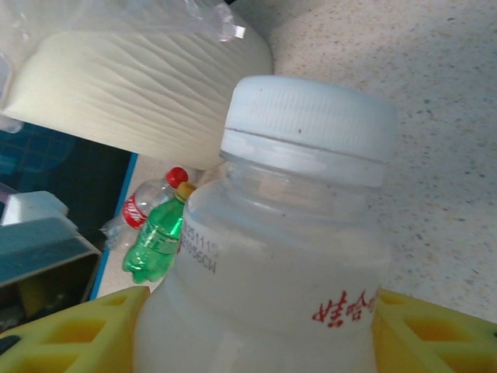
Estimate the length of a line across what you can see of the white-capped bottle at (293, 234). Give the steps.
True span ≈ 5.9 cm
Opposite edges: (183, 221), (388, 247)
Apparent span = √((388 − 183)² + (247 − 221)²) = 207 px
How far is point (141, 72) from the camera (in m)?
0.283
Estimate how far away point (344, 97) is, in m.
0.077
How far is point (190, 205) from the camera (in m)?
0.092
